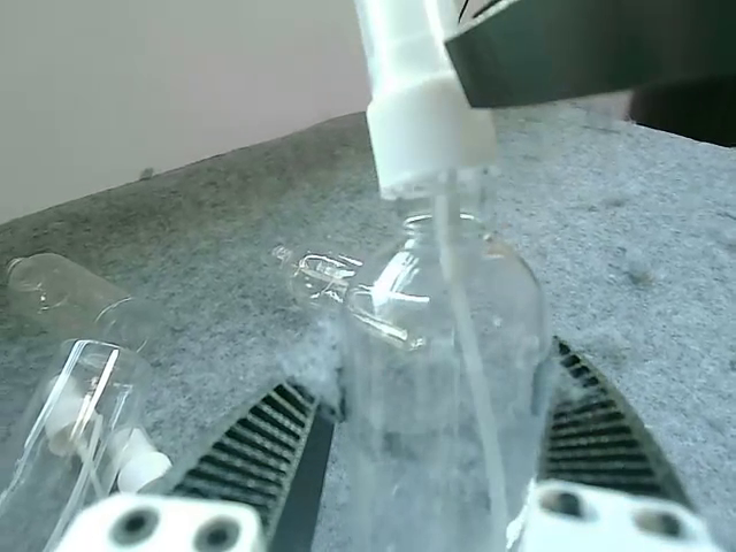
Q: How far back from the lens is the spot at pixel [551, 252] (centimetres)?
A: 37.7cm
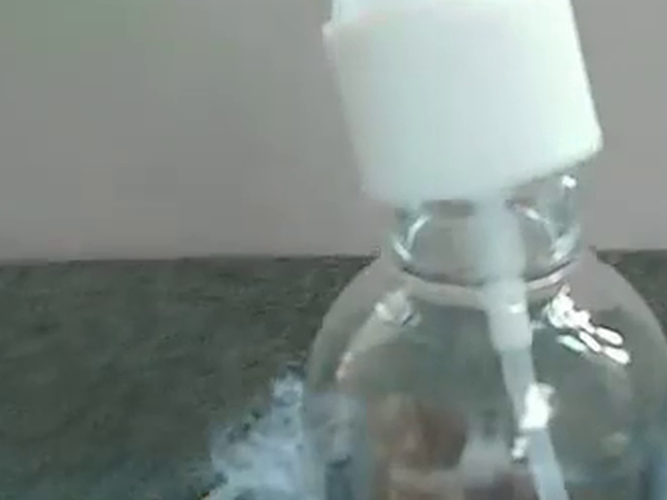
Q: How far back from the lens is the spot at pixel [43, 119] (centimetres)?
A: 38.2cm
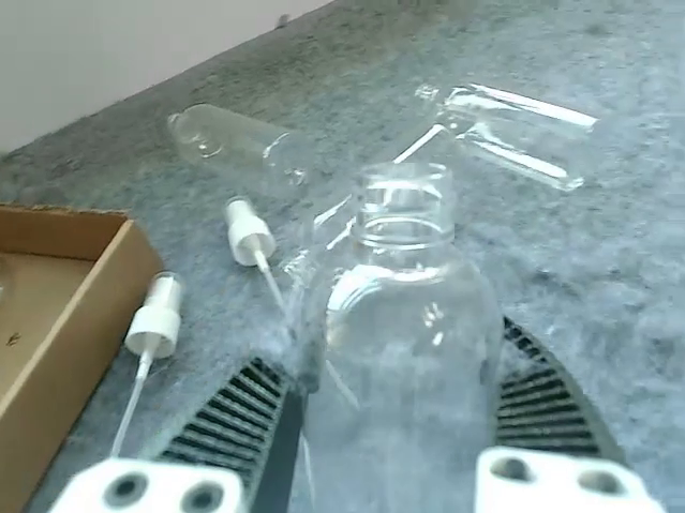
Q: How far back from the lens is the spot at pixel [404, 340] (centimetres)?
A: 10.0cm
